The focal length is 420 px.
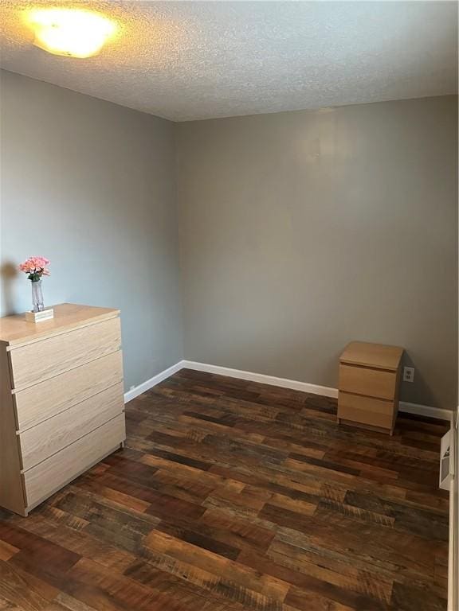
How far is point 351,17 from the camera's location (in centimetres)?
167

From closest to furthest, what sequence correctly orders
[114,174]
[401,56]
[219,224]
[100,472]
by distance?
[401,56] → [100,472] → [114,174] → [219,224]

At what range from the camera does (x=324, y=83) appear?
255 centimetres

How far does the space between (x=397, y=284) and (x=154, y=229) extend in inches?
79.0

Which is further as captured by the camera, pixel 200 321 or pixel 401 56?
pixel 200 321

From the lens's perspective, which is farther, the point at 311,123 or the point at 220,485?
the point at 311,123

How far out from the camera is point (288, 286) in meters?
3.56

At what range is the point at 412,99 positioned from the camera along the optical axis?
2.88m

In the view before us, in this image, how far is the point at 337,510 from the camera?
2246mm

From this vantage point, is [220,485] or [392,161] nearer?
[220,485]

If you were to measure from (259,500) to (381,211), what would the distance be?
2151 mm

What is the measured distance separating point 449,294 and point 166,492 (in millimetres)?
2289

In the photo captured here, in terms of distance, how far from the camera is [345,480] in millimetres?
2488

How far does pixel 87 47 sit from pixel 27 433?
5.99ft

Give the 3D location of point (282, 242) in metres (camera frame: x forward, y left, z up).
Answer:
(3.52, -0.44, 0.53)

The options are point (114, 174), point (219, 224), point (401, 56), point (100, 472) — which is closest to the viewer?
point (401, 56)

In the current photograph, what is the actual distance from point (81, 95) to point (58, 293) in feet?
4.29

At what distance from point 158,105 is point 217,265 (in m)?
1.39

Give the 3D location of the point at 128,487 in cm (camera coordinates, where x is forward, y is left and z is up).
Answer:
(245, 58, -105)

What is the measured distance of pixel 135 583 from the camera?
5.97 feet

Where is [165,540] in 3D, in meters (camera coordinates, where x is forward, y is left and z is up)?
(2.05, 0.31, -1.14)

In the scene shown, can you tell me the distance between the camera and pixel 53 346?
2.25 metres

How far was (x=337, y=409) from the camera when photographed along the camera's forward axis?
3.24m
